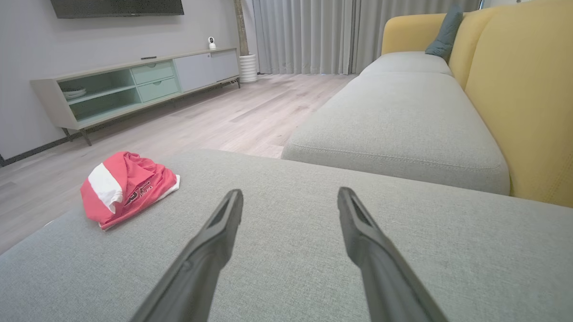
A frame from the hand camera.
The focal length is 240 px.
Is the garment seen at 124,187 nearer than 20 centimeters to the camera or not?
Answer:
No
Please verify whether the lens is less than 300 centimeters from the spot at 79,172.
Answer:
Yes
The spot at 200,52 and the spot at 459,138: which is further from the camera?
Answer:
The spot at 200,52
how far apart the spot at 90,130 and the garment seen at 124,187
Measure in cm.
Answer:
228 centimeters
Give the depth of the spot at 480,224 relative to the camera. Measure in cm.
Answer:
29 centimeters
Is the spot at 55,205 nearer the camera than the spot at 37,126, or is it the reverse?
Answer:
The spot at 55,205
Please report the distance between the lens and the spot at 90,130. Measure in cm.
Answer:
208 centimeters
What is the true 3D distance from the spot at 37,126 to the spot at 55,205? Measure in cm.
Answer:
107 centimeters
